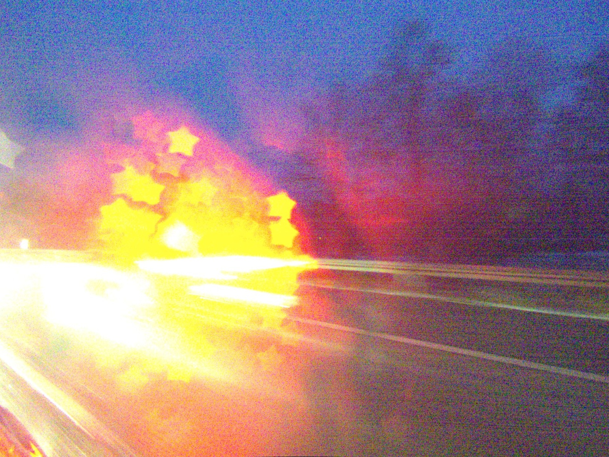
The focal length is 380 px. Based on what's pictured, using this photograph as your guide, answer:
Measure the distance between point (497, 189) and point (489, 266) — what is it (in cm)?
1828

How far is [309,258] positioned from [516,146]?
2493 cm

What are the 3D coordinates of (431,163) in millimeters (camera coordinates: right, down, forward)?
(10259, -5111, 30635)

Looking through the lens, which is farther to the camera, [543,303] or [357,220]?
[357,220]

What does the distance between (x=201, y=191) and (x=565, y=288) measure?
6208 centimetres

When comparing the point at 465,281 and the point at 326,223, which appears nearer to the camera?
the point at 465,281

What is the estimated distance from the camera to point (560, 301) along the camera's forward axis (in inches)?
297

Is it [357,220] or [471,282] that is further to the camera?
[357,220]

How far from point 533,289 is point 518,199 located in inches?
765

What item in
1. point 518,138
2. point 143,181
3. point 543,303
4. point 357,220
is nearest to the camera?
point 543,303

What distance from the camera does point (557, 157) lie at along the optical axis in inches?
1467

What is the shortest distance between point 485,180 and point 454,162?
16.6 metres

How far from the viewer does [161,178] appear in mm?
63410

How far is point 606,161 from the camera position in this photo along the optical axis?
2622 cm

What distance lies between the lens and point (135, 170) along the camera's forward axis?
6071 cm

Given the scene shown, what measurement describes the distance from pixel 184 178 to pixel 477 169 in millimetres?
49655

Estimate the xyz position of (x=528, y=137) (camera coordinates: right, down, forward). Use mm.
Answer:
(14105, -5586, 23931)

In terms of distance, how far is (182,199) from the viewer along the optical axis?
64.9 m

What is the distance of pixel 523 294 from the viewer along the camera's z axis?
8217 mm

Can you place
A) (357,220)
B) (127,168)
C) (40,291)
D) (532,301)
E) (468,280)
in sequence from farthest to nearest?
(127,168) → (357,220) → (40,291) → (468,280) → (532,301)

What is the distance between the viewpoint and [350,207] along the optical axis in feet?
101

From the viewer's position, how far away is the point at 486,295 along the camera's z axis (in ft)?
27.6

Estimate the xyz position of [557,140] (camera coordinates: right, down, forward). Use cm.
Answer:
(2216, -749, 3324)
